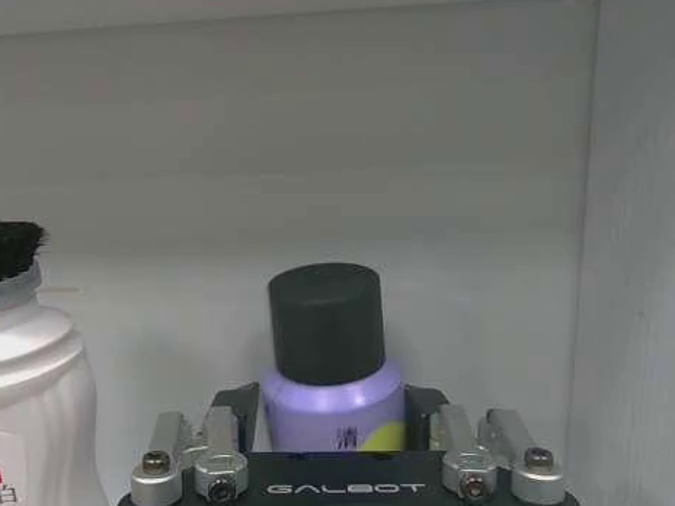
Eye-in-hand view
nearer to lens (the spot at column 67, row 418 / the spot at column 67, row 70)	The spot at column 67, row 418
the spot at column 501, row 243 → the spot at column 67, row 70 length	167 millimetres
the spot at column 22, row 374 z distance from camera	140 millimetres
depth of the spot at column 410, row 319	216 millimetres
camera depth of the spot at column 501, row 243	210 millimetres
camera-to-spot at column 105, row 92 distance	198 millimetres
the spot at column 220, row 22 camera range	192 millimetres
